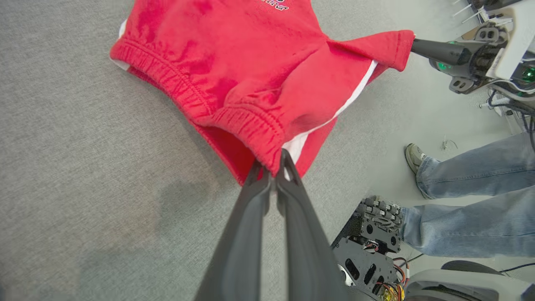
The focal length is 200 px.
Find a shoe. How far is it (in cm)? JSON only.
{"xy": [413, 156], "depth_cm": 96.0}
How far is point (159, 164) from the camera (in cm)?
17.8
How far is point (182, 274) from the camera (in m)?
0.170
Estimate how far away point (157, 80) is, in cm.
16.4
